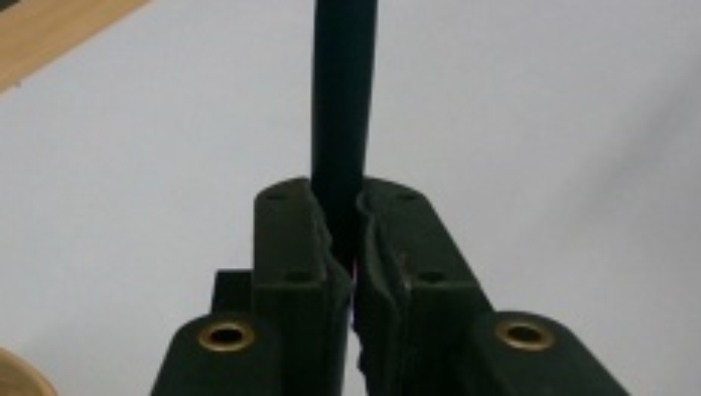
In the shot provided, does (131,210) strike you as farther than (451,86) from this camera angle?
No

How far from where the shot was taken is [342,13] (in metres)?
0.080

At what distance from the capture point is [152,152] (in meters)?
0.331

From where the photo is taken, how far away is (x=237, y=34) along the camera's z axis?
1.292 feet

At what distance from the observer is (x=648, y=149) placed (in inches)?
13.23

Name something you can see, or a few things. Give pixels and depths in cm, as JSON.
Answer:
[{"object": "pencil", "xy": [345, 49], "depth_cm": 8.2}]

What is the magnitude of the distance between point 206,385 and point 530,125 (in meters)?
0.308

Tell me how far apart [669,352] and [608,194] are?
0.081m

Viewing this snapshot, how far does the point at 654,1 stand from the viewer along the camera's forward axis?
0.415 meters

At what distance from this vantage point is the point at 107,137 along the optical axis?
0.337 m

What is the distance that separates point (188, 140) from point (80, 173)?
0.057m

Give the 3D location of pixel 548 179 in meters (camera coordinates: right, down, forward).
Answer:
(0.093, -0.008, 0.323)

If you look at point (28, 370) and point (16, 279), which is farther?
point (16, 279)

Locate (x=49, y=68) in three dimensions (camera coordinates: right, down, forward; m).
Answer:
(-0.174, -0.075, 0.372)

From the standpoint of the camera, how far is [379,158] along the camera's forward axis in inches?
13.01

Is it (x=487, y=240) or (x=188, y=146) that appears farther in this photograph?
(x=188, y=146)

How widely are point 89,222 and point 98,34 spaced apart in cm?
14.5

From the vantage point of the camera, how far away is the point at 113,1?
0.446 meters
